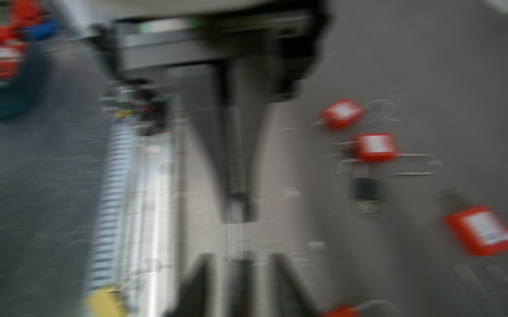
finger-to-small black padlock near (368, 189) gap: 24.1 centimetres
